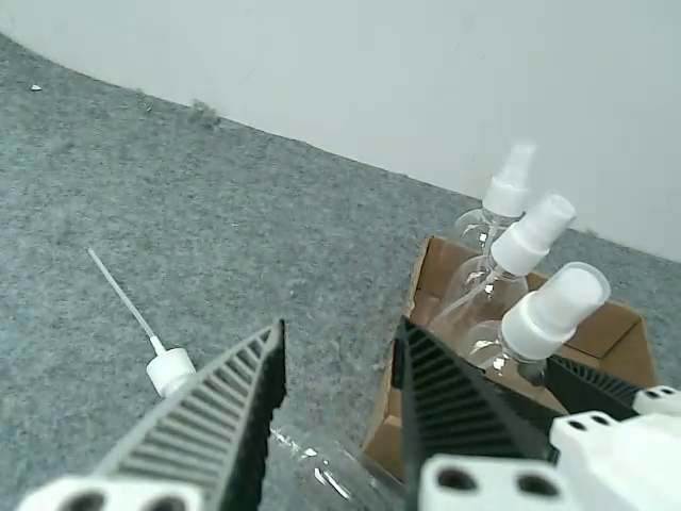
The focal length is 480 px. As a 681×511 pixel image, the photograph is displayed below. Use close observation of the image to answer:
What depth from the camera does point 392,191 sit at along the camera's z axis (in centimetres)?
45.6

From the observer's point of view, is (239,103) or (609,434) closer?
(609,434)

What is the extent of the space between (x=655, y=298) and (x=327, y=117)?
34.1 cm

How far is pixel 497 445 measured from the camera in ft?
0.27

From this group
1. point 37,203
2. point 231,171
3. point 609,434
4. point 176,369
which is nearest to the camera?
point 609,434

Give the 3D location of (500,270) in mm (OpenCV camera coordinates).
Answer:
(82, 7, 244)

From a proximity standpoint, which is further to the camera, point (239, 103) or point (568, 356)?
point (239, 103)

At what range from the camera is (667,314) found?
1.367 feet

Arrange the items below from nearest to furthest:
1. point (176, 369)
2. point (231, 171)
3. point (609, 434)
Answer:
point (609, 434) < point (176, 369) < point (231, 171)

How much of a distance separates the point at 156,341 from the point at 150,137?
22.8cm

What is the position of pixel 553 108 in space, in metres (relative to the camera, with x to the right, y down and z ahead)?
(0.184, -0.127, 0.412)

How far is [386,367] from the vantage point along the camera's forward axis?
0.978ft

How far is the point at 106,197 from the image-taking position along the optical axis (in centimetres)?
36.2

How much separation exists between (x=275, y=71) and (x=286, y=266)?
197mm

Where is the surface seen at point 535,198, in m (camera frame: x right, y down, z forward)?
(0.193, -0.057, 0.471)

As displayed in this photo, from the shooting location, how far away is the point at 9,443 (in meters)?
0.23

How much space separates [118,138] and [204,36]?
11.9 cm

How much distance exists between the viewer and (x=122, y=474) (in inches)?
2.95

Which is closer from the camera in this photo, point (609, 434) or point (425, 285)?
point (609, 434)

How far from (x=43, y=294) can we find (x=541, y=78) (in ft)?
1.32

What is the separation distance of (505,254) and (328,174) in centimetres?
24.7

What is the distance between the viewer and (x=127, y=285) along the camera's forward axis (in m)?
0.31

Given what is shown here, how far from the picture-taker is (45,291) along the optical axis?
294 mm
